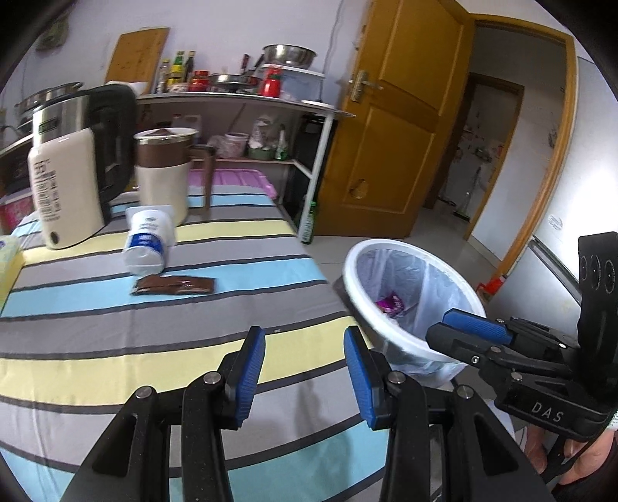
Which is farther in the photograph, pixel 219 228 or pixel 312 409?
pixel 219 228

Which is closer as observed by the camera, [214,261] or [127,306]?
[127,306]

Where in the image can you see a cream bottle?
[65,194]

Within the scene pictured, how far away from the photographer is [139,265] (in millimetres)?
204

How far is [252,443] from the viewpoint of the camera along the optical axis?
5.03 inches

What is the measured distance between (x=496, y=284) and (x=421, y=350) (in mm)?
1064

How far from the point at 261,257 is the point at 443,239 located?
2231mm

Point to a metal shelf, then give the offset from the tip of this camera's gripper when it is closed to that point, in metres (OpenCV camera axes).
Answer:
(247, 100), offset (-0.228, -0.694, 0.600)

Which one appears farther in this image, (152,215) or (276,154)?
(276,154)

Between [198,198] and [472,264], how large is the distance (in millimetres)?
2212

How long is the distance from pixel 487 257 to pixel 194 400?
108.77 inches

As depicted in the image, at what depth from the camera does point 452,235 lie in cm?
219.6

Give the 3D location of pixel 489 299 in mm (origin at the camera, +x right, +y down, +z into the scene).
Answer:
(854, 141, 859)

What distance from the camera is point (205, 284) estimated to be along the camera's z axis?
23.0 cm

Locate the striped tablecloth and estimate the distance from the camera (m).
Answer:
(116,348), 0.148 m

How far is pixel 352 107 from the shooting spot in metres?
0.953

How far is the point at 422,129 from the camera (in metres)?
1.122

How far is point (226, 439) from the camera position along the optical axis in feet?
0.411

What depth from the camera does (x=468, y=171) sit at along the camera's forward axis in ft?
8.818

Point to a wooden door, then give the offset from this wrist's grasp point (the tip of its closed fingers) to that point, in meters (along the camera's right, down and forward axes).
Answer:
(398, 116), offset (0.505, -0.874, 0.904)

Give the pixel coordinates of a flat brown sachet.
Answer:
[174,285]

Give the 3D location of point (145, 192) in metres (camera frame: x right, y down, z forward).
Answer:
(-0.213, -0.102, 0.251)

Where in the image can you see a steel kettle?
(96,127)
